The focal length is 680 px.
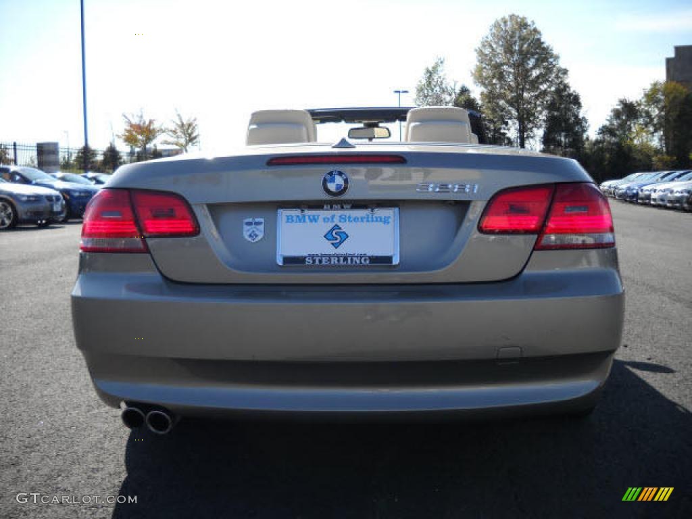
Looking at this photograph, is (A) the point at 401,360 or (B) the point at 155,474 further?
(B) the point at 155,474

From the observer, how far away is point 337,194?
2244mm

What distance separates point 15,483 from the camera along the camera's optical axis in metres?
2.48

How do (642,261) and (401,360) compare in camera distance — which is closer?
(401,360)

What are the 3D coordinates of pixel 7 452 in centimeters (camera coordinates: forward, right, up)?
(277, -139, -79)

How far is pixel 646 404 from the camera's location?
3305 mm

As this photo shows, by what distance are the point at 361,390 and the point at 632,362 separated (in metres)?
2.50

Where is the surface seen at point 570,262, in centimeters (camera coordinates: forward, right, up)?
(229, 76, -1)

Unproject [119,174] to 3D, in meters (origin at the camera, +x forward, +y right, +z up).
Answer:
(2.45, -0.82, 0.31)

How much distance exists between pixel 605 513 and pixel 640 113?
64.5m

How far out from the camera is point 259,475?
101 inches

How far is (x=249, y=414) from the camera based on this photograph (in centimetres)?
218

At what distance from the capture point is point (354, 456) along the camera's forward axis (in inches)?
107

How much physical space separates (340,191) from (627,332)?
3364 millimetres

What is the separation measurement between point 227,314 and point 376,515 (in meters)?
0.83

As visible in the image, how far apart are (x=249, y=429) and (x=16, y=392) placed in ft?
4.55

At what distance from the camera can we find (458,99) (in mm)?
62938

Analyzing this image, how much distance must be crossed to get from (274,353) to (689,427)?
1.98m

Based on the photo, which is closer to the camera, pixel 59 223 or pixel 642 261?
pixel 642 261

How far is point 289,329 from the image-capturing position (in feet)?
7.09

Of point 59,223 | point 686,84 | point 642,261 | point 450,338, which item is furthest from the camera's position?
point 686,84

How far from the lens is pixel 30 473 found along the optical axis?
257 cm

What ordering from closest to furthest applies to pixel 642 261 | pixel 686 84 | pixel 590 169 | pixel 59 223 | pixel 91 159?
pixel 642 261 → pixel 59 223 → pixel 91 159 → pixel 590 169 → pixel 686 84
